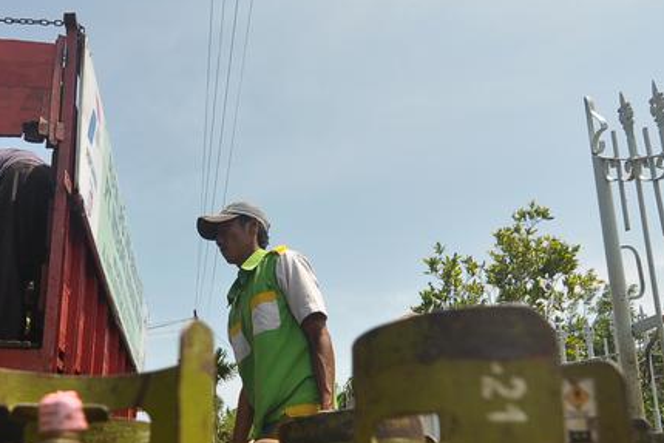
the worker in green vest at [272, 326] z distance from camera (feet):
9
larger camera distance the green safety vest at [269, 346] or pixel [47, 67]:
pixel [47, 67]
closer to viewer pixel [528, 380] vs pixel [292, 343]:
pixel [528, 380]
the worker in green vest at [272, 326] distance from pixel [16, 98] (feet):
6
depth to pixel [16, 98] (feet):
13
